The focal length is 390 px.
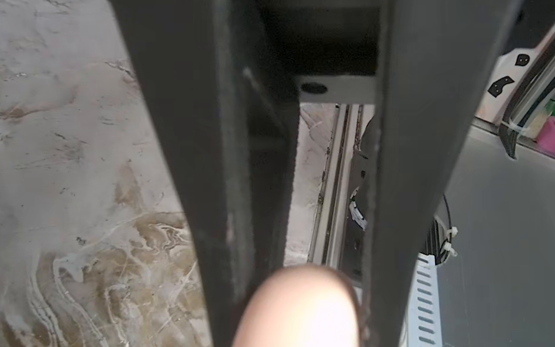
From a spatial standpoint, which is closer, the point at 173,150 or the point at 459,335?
the point at 173,150

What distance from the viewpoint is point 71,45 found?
1.843 ft

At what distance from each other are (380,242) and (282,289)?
1.8cm

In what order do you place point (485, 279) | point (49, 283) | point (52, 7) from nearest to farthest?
point (49, 283), point (485, 279), point (52, 7)

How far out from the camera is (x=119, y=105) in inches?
19.98

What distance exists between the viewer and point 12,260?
0.35m

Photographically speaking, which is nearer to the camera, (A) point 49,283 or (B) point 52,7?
(A) point 49,283

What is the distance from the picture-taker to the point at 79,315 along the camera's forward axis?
332mm

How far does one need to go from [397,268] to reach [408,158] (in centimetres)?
1.8

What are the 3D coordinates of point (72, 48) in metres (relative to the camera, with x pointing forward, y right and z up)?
(0.557, -0.253, 0.143)

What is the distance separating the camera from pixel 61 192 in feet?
1.34

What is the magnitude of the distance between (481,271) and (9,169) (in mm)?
516

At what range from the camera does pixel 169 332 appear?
33.6cm

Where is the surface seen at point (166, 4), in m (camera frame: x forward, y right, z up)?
(0.069, -0.017, 0.025)

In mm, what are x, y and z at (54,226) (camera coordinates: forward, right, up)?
(381, -194, -46)

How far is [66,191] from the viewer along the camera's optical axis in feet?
1.34

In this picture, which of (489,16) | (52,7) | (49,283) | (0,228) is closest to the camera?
(489,16)

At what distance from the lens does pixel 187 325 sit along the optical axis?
34.2 centimetres

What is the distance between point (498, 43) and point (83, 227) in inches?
15.53

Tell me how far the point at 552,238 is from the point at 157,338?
54.6 cm

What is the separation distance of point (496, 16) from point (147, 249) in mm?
372

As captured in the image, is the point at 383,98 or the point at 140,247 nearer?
the point at 383,98

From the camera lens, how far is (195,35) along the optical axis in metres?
0.07
